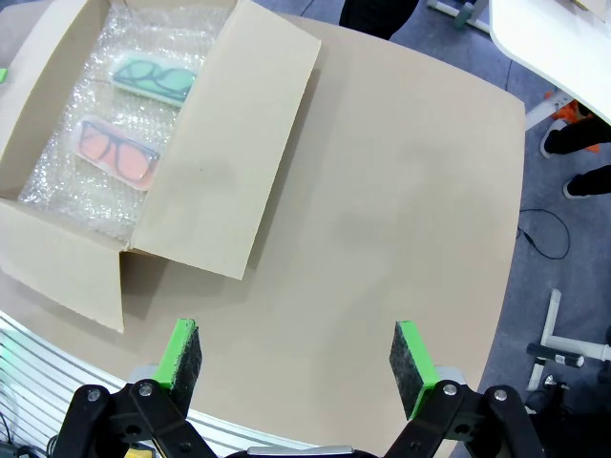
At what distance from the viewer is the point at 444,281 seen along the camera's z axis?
43.8 cm

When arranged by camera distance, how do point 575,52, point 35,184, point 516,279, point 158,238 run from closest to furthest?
point 158,238 < point 35,184 < point 575,52 < point 516,279

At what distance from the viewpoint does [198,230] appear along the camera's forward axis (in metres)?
0.360

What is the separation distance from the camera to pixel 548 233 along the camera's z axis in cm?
146.9

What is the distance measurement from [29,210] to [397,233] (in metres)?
0.480

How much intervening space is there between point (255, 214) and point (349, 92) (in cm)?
22.8

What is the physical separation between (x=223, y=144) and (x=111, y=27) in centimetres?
34.1

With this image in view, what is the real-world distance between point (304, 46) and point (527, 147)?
1.609 meters

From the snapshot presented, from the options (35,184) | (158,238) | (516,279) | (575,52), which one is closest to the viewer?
(158,238)

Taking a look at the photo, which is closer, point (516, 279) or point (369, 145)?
point (369, 145)

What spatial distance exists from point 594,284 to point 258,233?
197.8cm

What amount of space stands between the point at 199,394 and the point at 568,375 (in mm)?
1897

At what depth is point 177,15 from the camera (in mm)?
424

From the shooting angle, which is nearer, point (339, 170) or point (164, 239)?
point (164, 239)

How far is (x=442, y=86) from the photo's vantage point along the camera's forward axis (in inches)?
18.65

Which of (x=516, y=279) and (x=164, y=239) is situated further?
(x=516, y=279)

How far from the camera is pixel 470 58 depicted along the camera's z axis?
1.530 m

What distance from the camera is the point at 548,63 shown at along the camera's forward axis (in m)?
0.517

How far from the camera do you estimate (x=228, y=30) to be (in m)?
0.362

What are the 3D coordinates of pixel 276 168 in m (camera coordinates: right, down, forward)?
(-0.035, -0.080, 0.402)

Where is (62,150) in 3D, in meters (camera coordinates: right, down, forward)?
(-0.368, -0.129, 0.421)

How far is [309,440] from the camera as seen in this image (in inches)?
15.90

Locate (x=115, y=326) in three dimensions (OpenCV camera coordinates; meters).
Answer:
(-0.233, 0.111, 0.371)
